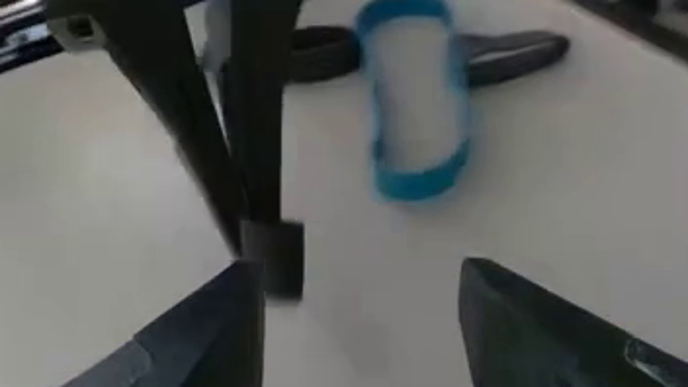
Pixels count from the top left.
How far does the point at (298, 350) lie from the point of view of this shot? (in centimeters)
22.2
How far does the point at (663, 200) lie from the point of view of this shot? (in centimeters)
25.2
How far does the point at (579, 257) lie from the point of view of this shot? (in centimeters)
23.7
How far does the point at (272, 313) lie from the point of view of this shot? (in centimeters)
23.4
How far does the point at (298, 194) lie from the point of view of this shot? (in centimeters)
27.7
